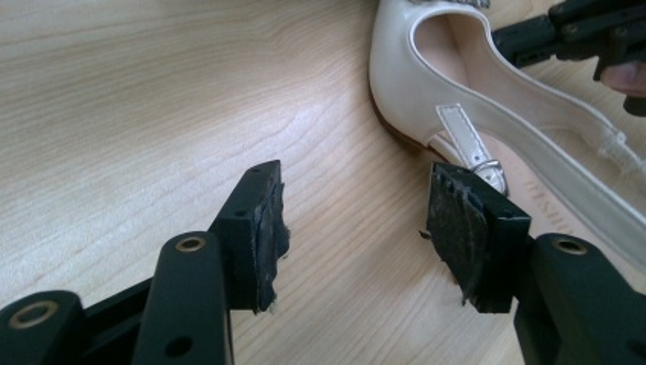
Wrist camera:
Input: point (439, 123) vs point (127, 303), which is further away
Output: Point (439, 123)
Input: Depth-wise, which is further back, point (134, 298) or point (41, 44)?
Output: Point (41, 44)
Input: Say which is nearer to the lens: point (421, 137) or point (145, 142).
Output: Point (145, 142)
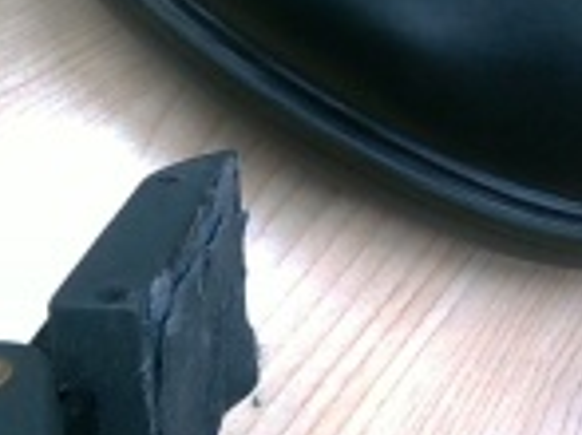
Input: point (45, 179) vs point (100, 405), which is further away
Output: Point (45, 179)
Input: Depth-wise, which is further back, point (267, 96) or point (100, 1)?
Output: Point (100, 1)
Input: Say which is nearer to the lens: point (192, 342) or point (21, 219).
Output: Point (192, 342)
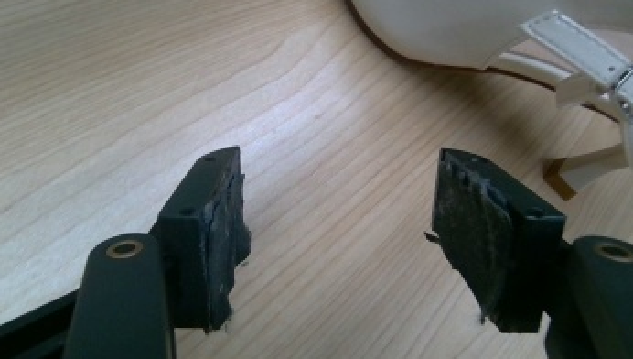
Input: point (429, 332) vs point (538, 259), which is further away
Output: Point (429, 332)
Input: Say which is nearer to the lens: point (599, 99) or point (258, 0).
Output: Point (599, 99)
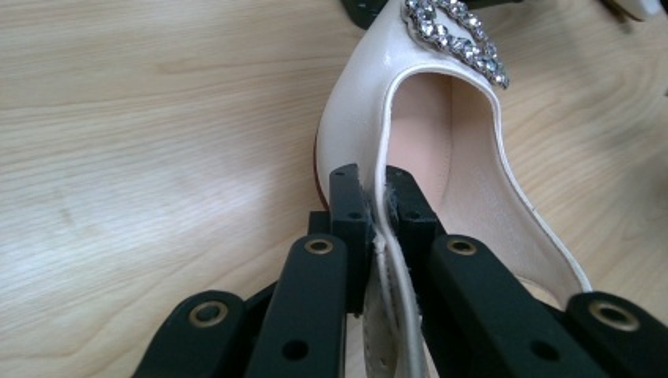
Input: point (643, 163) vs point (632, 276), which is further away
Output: Point (643, 163)
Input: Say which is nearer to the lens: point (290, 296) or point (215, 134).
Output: Point (290, 296)
